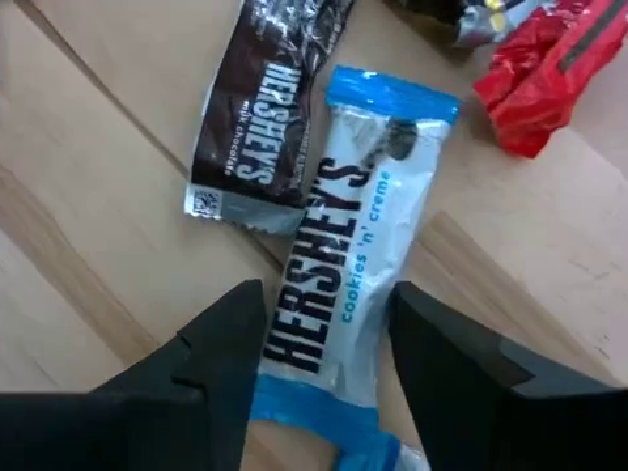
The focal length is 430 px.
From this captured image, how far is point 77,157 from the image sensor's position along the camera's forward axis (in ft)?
0.35

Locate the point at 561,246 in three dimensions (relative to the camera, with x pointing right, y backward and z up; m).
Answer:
(0.066, -0.116, -0.003)

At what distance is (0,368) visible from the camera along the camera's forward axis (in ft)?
0.33

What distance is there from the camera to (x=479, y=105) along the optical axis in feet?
0.39

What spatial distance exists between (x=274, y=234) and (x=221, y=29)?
0.193 feet

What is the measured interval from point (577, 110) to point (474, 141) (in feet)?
0.10

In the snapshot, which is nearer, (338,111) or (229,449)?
(229,449)

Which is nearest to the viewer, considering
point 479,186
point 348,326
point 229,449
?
point 229,449

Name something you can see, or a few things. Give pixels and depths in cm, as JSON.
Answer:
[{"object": "blue-white bar", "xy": [356, 268], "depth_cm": 9.8}]

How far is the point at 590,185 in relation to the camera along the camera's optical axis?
0.12 m

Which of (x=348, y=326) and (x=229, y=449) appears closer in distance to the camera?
(x=229, y=449)

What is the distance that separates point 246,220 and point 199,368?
1.86 inches

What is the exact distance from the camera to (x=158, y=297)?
0.346ft

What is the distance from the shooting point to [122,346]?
103 millimetres

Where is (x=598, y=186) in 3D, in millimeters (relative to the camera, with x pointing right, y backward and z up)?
(78, -119, 13)

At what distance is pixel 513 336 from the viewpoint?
11.2 cm

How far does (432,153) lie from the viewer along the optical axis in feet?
0.34

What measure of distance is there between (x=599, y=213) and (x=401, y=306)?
6.5 centimetres
